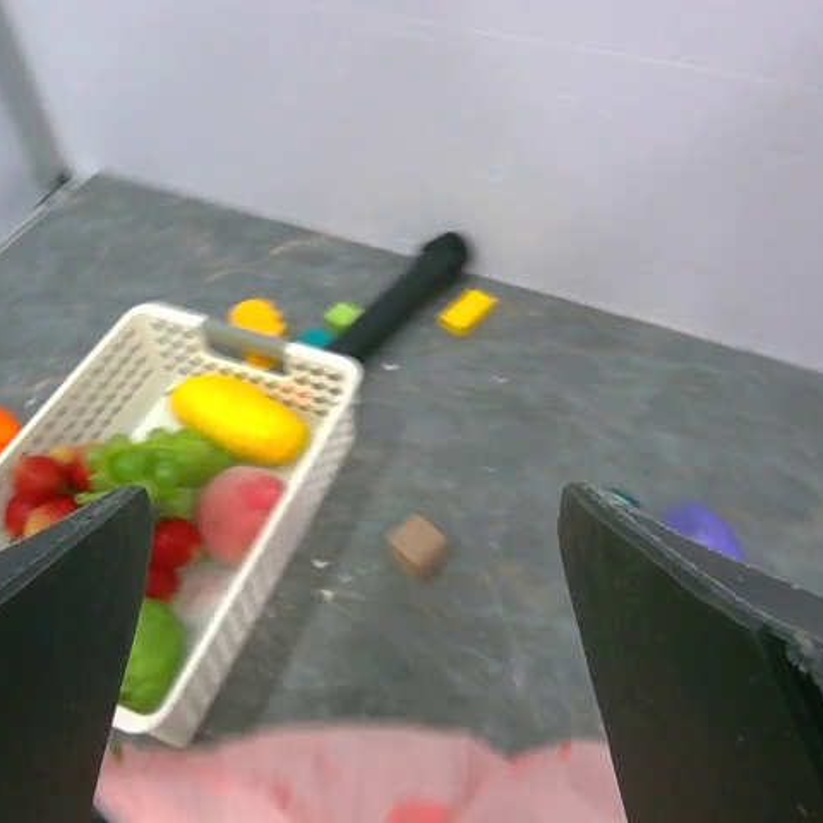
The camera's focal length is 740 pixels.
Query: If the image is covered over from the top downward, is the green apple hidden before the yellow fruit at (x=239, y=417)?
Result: no
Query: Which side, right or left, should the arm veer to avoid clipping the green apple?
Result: right
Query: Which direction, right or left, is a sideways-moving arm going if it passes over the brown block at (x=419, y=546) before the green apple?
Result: left
